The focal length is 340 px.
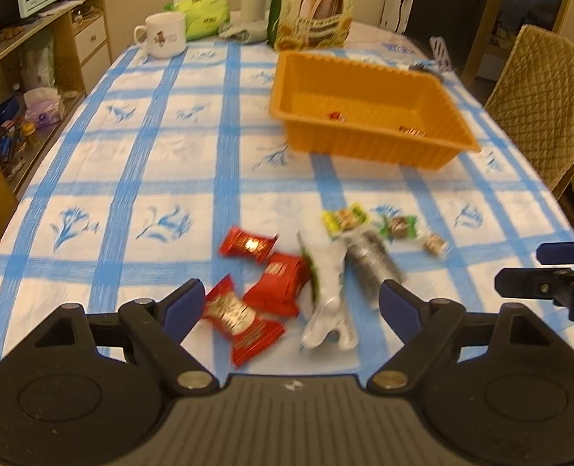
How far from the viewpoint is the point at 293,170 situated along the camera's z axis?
0.398 meters

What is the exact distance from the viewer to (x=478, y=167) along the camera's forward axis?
0.453 meters

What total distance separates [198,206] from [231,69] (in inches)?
13.40

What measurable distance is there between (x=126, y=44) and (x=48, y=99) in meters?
0.550

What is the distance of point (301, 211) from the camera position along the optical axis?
35.8cm

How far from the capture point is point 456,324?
3.18 inches

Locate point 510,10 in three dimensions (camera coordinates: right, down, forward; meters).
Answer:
(2.769, -2.665, 2.708)

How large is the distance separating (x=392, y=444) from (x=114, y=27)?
1.649 metres

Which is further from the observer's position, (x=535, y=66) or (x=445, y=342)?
(x=535, y=66)

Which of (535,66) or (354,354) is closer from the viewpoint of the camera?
(354,354)

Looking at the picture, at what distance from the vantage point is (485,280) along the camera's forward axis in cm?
32.2

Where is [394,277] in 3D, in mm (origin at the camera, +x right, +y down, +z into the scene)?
(98, 41, 292)

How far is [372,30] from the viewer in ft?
2.714

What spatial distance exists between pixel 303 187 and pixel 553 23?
16.110 ft

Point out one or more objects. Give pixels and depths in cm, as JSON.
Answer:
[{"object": "long white-and-green sachet", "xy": [329, 300], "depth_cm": 27.0}]

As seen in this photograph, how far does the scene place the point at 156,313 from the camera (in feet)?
0.324

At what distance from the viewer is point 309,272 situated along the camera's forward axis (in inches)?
11.56

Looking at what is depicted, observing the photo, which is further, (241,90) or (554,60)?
(554,60)
